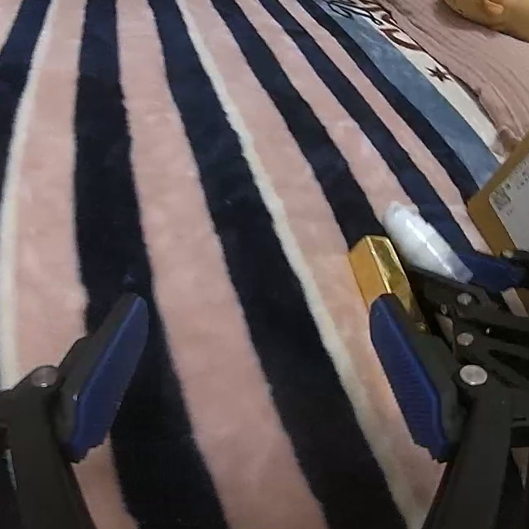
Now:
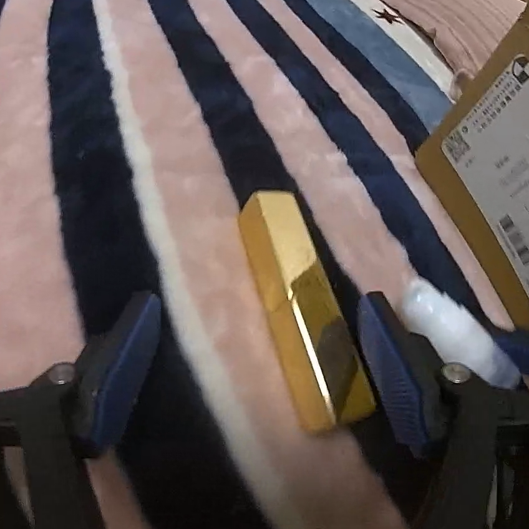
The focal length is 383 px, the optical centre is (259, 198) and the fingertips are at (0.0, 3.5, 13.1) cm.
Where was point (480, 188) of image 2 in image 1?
[517, 231]
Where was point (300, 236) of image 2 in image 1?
[398, 270]
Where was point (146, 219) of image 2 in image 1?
[288, 253]
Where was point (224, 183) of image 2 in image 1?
[337, 229]
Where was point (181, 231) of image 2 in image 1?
[313, 262]
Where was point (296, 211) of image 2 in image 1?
[392, 251]
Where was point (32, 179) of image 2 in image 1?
[195, 221]
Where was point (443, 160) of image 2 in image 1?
[490, 209]
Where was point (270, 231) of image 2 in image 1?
[378, 266]
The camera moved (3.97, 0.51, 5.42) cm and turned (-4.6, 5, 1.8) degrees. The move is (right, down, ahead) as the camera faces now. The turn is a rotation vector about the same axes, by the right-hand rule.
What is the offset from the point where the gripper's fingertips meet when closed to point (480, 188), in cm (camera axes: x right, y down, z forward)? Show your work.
In image 1: (517, 231)
Lens distortion: too large to triangulate
Depth by eye ~ 17.7 cm
Right of the camera ~ 11.6 cm
Down from the camera ~ -0.5 cm
From the fingertips = (right, down, depth) - fingertips = (11.6, -0.5, 17.7) - (0.0, 3.5, 13.1) = (11.6, -4.0, 4.6) cm
Between the fingers? no
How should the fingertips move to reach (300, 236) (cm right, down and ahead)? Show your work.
In image 1: (398, 270)
Lens distortion: too large to triangulate
Depth by eye ~ 13.9 cm
Right of the camera = (x - centre x) * depth / focal length = (300 - 259) * 13.9 / 383 = 1.5 cm
Down from the camera = (y - centre y) * depth / focal length = (236 - 198) * 13.9 / 383 = 1.4 cm
From the fingertips = (right, down, depth) - fingertips = (1.5, 1.4, 13.9) - (0.0, 3.5, 13.1) = (1.5, -2.1, 0.8) cm
Between the fingers? no
